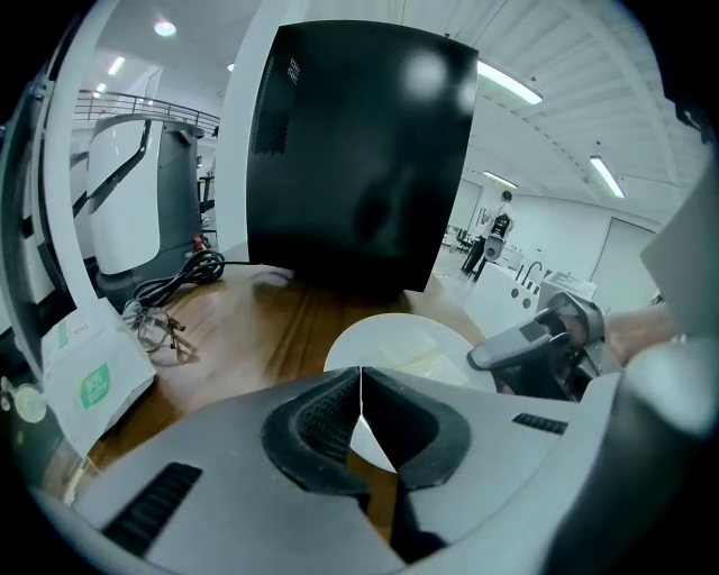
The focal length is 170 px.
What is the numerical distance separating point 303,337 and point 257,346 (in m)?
0.066

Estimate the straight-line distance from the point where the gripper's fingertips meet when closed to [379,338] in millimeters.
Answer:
144

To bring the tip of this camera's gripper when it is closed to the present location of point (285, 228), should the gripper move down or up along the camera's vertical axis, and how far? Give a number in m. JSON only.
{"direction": "up", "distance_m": 0.176}

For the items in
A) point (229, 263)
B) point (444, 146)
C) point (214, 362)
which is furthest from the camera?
point (229, 263)

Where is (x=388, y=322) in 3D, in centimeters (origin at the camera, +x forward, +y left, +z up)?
(28.4, -4.4, -5.9)

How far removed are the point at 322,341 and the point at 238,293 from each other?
198 millimetres

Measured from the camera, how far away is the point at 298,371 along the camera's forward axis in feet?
0.616

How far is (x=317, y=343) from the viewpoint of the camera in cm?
23.2

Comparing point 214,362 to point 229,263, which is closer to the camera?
point 214,362

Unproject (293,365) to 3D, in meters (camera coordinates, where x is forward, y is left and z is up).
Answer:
(0.193, 0.086, -0.097)

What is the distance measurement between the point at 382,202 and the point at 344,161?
0.328 feet

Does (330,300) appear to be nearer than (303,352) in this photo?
No

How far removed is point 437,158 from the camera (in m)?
0.237

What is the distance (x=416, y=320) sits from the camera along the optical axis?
0.302 metres

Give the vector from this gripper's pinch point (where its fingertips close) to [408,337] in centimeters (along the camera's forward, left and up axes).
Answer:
(15.7, -6.7, -2.7)

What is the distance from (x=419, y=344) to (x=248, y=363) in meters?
0.247

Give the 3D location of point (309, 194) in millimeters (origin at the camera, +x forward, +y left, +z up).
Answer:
(282, 98, 174)

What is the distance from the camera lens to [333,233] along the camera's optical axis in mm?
317

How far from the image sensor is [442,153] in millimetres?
231

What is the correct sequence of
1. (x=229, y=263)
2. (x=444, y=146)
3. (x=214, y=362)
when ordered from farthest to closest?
(x=229, y=263) > (x=444, y=146) > (x=214, y=362)

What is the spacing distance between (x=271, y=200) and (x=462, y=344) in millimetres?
454

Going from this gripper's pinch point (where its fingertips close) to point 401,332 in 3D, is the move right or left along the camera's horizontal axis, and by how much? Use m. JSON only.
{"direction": "right", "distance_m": 0.057}

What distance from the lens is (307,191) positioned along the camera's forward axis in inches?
10.99

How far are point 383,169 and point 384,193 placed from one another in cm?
4.3

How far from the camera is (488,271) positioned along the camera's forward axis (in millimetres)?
2511

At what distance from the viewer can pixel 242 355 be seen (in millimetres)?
183

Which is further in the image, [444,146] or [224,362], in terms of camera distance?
[444,146]
